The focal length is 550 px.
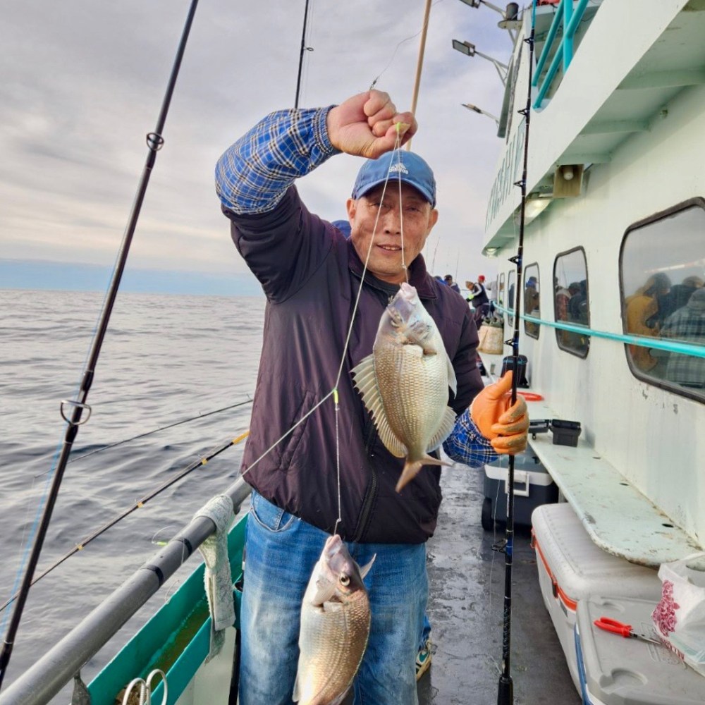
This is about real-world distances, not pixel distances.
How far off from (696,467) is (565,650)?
1.30 meters

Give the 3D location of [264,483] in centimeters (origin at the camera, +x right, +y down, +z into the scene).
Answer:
(-34, 51, 215)

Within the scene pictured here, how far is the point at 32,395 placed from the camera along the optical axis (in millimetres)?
13742

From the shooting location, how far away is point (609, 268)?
4.63 m

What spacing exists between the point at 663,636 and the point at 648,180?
2.91 meters

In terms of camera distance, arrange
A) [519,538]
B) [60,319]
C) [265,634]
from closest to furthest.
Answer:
1. [265,634]
2. [519,538]
3. [60,319]

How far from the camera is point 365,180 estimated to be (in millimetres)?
2152

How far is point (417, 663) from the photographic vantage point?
320 centimetres

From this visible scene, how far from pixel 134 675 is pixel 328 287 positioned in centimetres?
170

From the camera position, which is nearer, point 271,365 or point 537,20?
point 271,365

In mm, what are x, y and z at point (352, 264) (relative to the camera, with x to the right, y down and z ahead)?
(1, -360, 2271)

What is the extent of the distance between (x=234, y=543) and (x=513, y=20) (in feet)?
34.2

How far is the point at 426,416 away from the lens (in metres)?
1.77

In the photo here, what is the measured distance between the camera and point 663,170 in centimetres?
358

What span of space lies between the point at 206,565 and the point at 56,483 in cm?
101

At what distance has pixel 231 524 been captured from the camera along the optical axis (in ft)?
9.60

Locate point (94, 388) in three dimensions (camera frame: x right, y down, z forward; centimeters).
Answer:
(-702, 99, 1509)

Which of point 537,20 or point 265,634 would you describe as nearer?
point 265,634

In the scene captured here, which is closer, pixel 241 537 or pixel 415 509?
pixel 415 509

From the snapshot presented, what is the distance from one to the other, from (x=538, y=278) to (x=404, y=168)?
251 inches

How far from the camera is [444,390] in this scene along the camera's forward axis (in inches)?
70.5

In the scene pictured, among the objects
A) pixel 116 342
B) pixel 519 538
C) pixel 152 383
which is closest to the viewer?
pixel 519 538

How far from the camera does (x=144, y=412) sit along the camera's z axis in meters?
12.6
